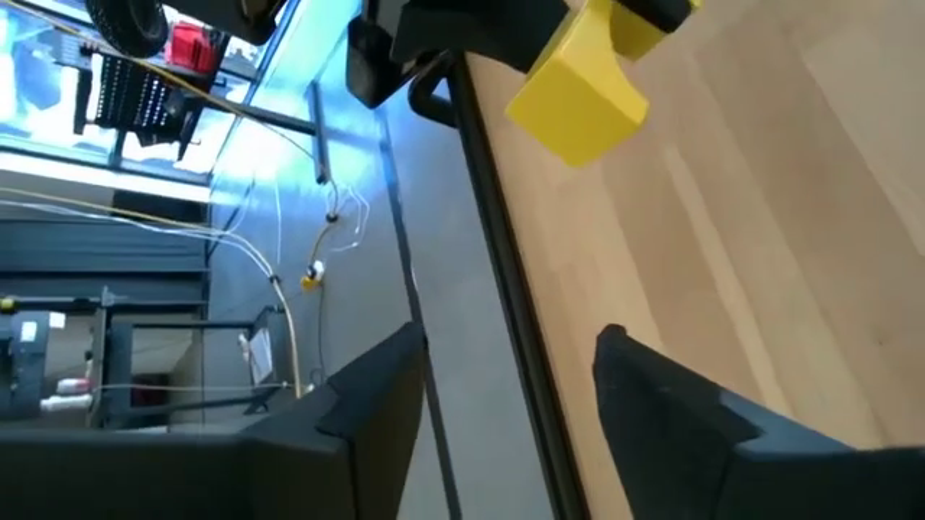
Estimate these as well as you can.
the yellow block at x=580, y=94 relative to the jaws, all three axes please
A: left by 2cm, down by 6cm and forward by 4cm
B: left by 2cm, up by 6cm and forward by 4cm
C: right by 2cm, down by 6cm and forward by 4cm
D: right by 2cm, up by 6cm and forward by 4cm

D

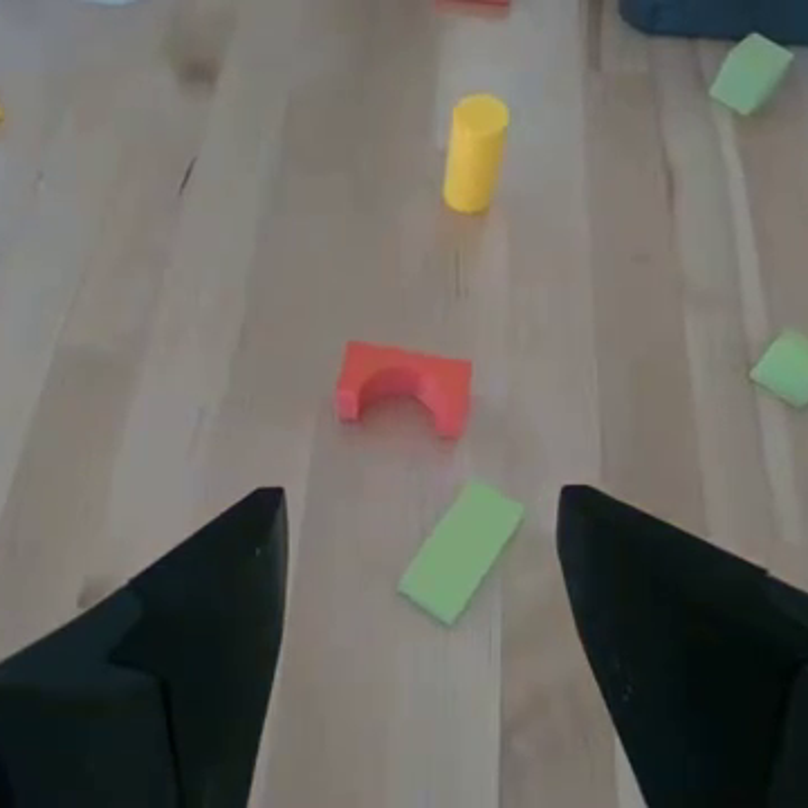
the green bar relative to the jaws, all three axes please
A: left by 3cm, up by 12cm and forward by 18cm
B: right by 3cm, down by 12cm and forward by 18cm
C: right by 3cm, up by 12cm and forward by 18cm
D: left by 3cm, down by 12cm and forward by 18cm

B

